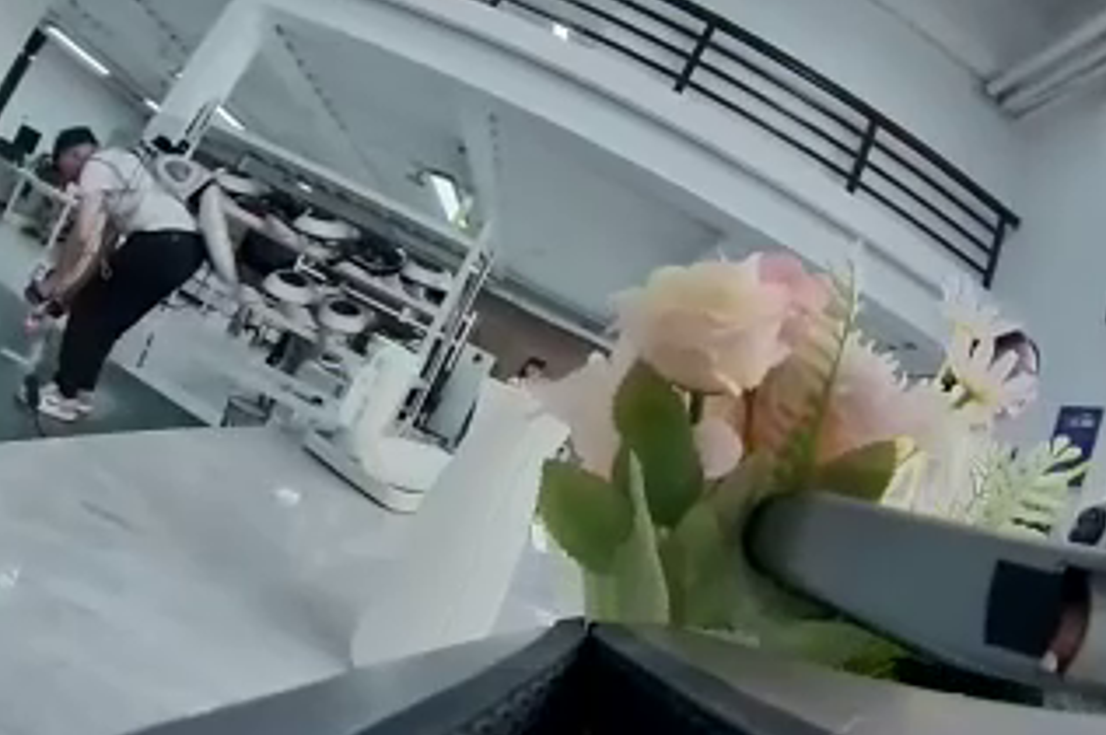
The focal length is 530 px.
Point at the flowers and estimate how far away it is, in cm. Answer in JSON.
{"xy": [719, 365], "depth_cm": 13.2}
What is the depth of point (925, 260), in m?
2.962
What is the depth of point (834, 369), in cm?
15.0
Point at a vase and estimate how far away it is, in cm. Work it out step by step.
Position in the image: (456, 540)
Edge pixels: (421, 511), (520, 564)
Apparent size = √((520 − 421)² + (564 − 511)²) = 112 px
Actual size ≈ 8.1 cm
Distance = focal length × actual size ÷ apparent size = 530 × 8.1 ÷ 112 = 38.3 cm
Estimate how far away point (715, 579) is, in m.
0.142
